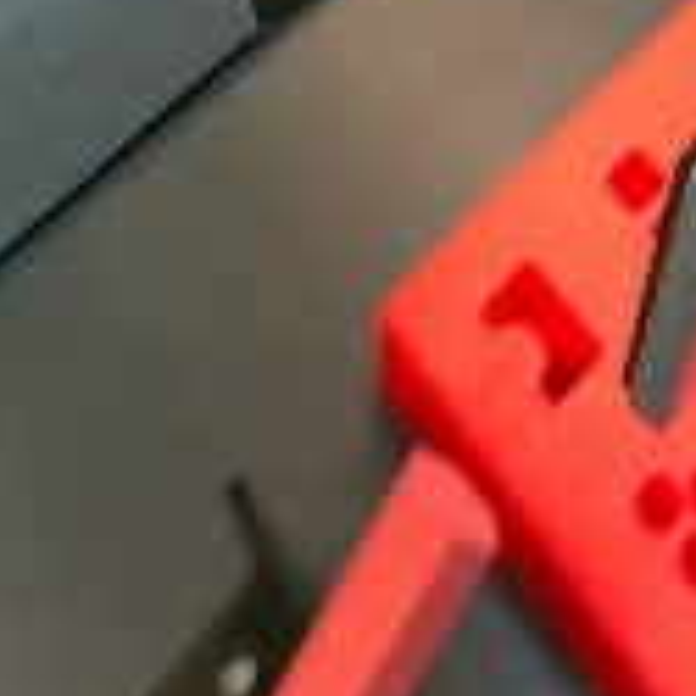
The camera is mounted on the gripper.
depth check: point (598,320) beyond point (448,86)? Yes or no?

No.

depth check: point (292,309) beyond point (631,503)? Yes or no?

Yes.

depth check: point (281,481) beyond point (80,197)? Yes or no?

No.

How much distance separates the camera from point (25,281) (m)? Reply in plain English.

The z-distance from the camera to point (25,281) is 0.410 meters.

